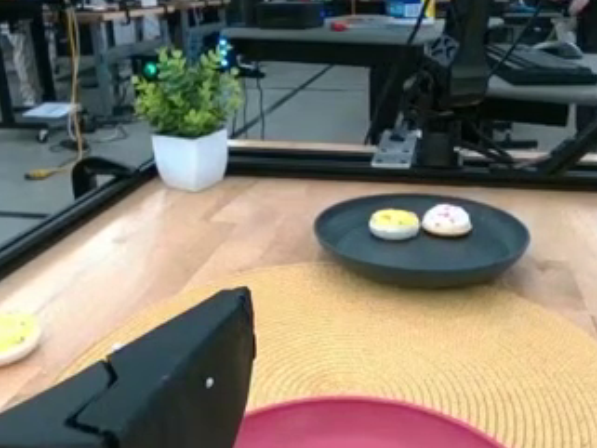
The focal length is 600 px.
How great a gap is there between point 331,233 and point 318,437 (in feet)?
0.869

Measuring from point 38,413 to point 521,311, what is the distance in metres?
0.438

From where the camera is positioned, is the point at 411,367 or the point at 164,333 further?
the point at 411,367

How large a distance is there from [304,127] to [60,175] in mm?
1214

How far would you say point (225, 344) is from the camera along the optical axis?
0.093 meters

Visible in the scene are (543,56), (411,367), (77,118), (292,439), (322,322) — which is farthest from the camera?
(77,118)

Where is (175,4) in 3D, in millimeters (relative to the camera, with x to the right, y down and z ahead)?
(-744, -1348, 3736)

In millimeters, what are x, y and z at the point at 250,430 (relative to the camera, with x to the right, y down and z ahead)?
(-24, 109, 328)

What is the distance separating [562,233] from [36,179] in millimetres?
2888

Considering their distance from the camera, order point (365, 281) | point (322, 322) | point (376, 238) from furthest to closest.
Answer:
1. point (376, 238)
2. point (365, 281)
3. point (322, 322)

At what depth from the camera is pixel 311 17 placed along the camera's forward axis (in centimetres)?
122.3

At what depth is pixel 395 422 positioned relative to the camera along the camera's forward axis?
12.78 inches

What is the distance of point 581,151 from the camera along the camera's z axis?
700mm

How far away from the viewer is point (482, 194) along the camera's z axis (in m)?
0.702

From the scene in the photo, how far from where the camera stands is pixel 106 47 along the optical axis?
3634 millimetres

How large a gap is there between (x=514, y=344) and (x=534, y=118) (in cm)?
67.7

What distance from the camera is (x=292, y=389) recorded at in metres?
0.387

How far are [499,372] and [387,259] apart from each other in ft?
0.558

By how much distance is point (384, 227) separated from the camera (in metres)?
0.574

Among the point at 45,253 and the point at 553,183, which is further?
the point at 553,183

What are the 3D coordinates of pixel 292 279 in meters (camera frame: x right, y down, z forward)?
(-0.003, 0.047, 0.524)

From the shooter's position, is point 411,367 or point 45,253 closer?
point 411,367

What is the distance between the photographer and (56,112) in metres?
3.648
